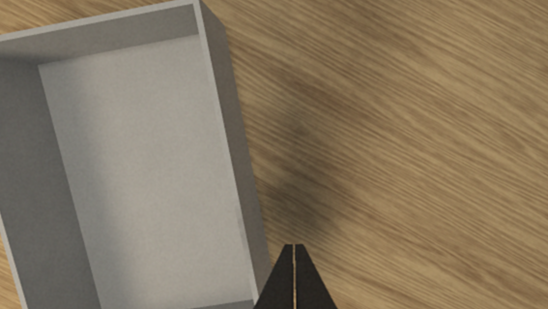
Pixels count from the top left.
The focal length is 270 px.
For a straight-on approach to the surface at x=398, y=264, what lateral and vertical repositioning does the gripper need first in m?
right: 0.106, then down: 0.089

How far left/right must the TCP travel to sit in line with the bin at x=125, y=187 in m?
left: 0.165

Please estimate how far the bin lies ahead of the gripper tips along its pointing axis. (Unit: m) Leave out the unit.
0.139

